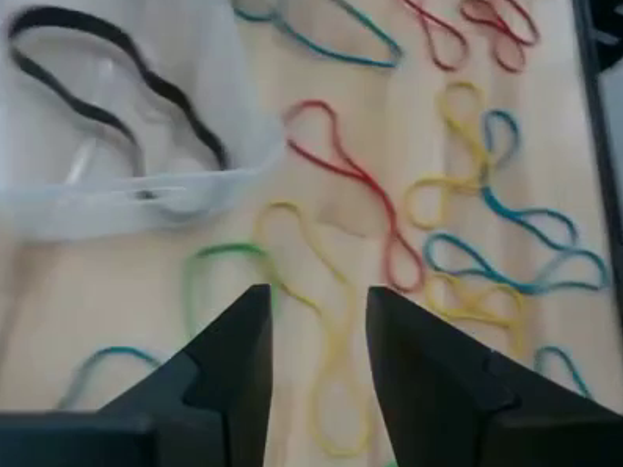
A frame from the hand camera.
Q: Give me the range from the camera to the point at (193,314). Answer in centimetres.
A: Roughly 26 cm.
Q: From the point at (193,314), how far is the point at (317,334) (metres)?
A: Roughly 0.07 m.
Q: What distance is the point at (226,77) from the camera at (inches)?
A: 13 in from the camera.
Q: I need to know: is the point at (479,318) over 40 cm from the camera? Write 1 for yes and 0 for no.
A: 0
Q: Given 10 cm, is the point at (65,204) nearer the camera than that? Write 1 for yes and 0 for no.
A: 0
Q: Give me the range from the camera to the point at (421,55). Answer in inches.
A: The point at (421,55) sits about 15 in away.
